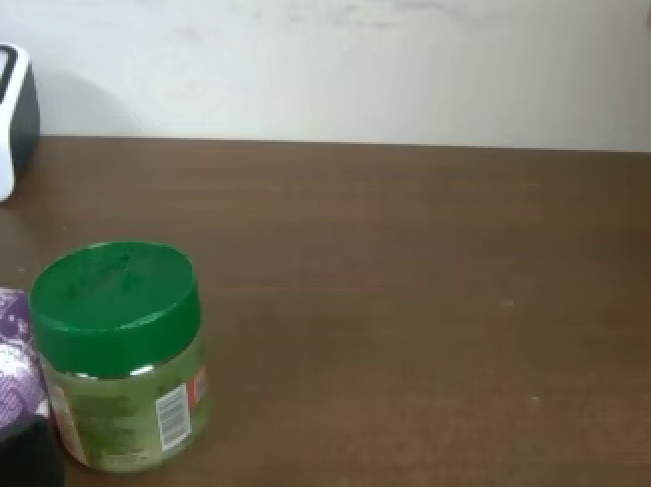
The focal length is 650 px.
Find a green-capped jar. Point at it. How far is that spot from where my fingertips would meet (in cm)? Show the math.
Where the fingertips would meet: pixel (378, 452), depth ≈ 9.5 cm
Green-capped jar: pixel (116, 294), depth ≈ 26.5 cm
Ahead = object depth − fingertip depth = 26.5 − 9.5 = 17.0 cm
Right of the fingertips ≈ -10.8 cm
Down from the fingertips ≈ -0.2 cm
Distance = √(ahead² + right² + down²) = √(17.0² + (-10.8)² + (-0.2)²) = 20.1 cm
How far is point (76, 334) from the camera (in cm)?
24.7
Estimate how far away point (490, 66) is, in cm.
62.0
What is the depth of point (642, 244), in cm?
50.8
